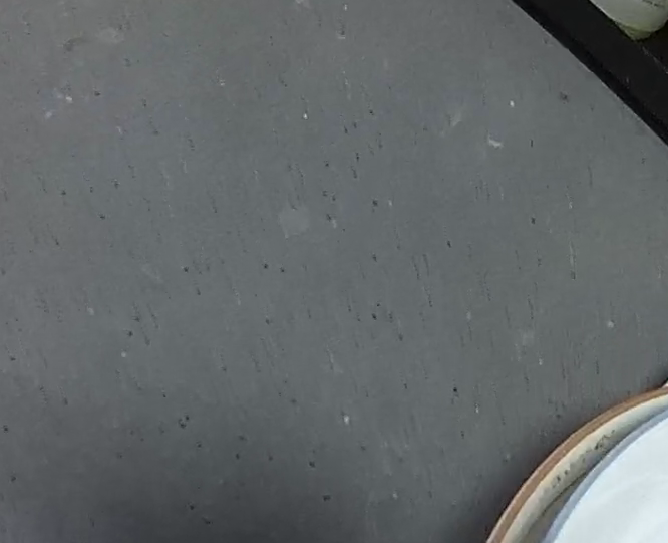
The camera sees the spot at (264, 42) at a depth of 26.1 cm.
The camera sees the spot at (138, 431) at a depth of 18.7 cm.
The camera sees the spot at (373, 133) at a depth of 25.3 cm.
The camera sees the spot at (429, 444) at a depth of 20.4 cm.
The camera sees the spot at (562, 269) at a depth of 24.6 cm.
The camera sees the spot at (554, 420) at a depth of 21.7 cm.
